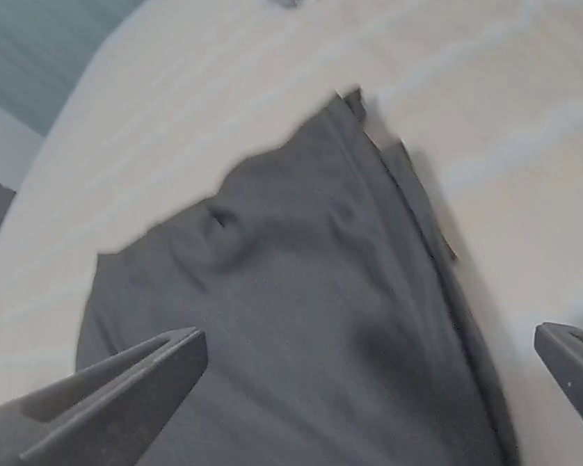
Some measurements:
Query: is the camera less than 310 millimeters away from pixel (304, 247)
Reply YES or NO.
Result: YES
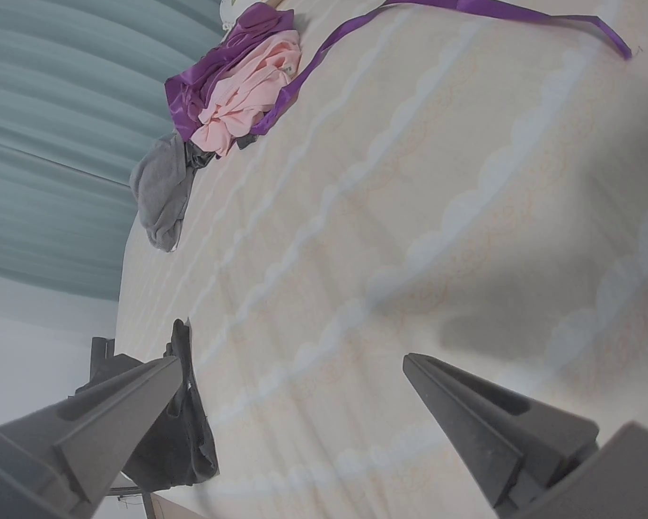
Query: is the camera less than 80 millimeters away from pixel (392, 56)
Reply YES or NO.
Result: NO
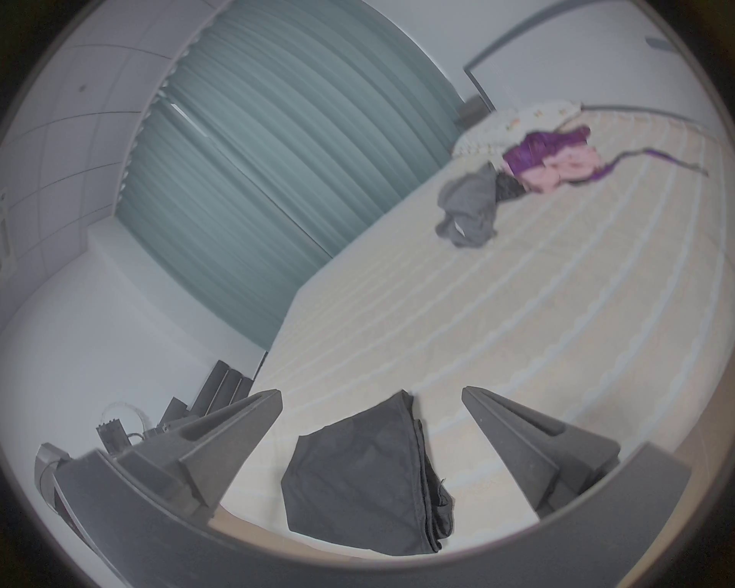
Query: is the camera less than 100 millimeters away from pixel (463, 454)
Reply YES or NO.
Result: NO
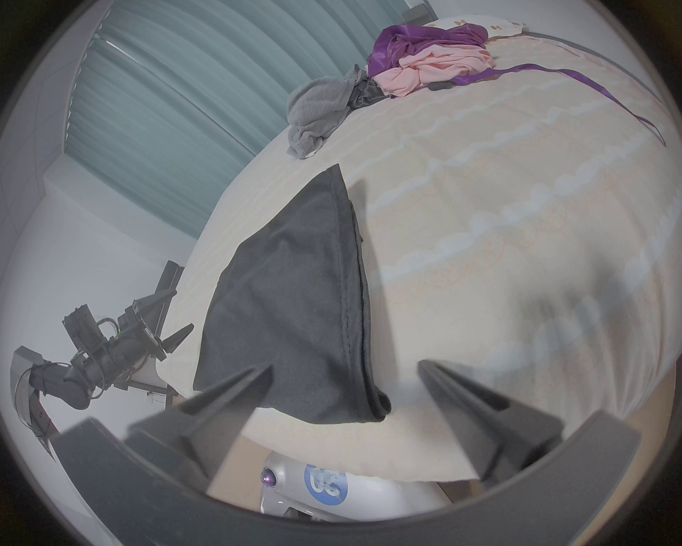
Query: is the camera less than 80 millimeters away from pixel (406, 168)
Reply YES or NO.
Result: NO
